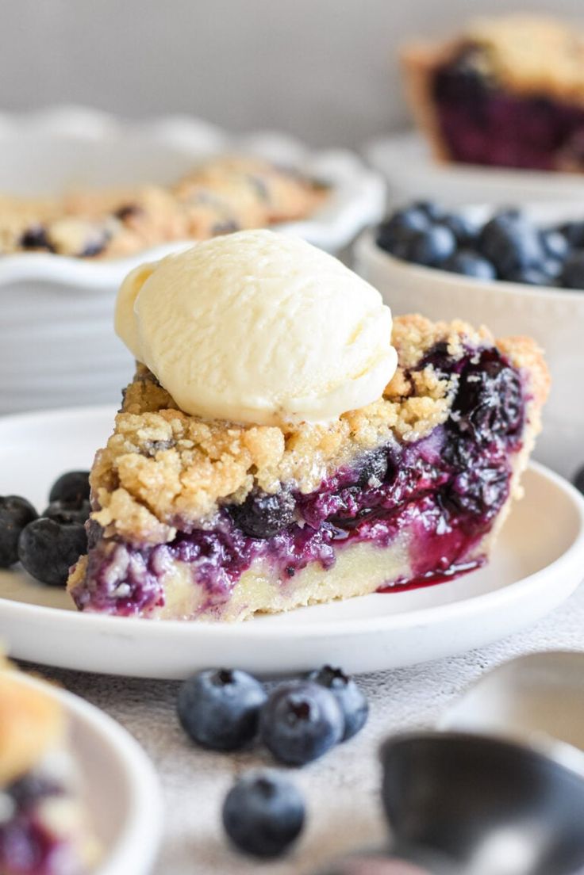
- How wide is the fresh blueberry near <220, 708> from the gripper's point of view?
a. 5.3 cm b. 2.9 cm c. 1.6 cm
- c.
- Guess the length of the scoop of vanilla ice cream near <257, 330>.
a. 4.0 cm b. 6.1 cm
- b.
